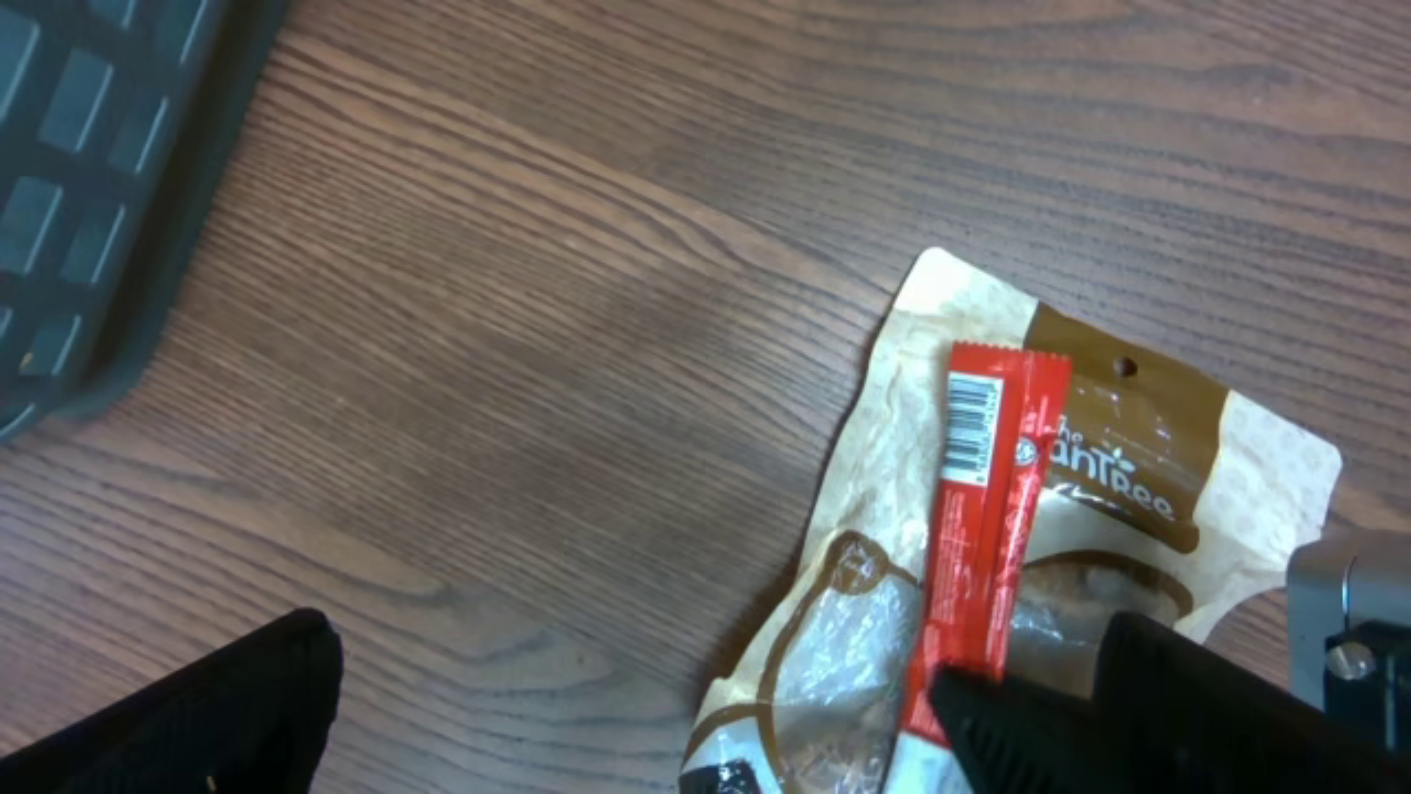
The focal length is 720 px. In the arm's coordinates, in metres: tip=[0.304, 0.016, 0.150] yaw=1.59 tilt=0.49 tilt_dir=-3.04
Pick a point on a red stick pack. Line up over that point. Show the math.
Red stick pack: at (1006, 384)
Where the gripper would land: (725, 509)
Offset right in the picture ≈ 0.086 m
Offset up in the picture ≈ 0.043 m
Picture right, in the arm's axes = (cos(yaw), sin(yaw)) = (cos(1.59), sin(1.59)) = (-0.019, 1.000)
Picture up, in the arm's axes = (-sin(yaw), cos(yaw)) = (-1.000, -0.019)
Move = offset right × picture right + offset up × picture up = 0.086 × (-0.019, 1.000) + 0.043 × (-1.000, -0.019) = (-0.045, 0.085) m
Goal = tip + move = (0.304, 0.016) + (-0.045, 0.085) = (0.259, 0.101) m
Length of the move = √((-0.045)² + 0.085²) = 0.096 m
Lined up already (within 0.02 m)? 0.096 ≥ 0.02, so no
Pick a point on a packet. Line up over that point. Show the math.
Packet: at (1187, 486)
Where the gripper would land: (725, 509)
Offset right in the picture ≈ 0.147 m
Offset up in the picture ≈ 0.012 m
Picture right, in the arm's axes = (cos(yaw), sin(yaw)) = (cos(1.59), sin(1.59)) = (-0.019, 1.000)
Picture up, in the arm's axes = (-sin(yaw), cos(yaw)) = (-1.000, -0.019)
Move = offset right × picture right + offset up × picture up = 0.147 × (-0.019, 1.000) + 0.012 × (-1.000, -0.019) = (-0.015, 0.147) m
Goal = tip + move = (0.304, 0.016) + (-0.015, 0.147) = (0.289, 0.163) m
Length of the move = √((-0.015)² + 0.147²) = 0.148 m
Lined up already (within 0.02 m)? 0.148 ≥ 0.02, so no
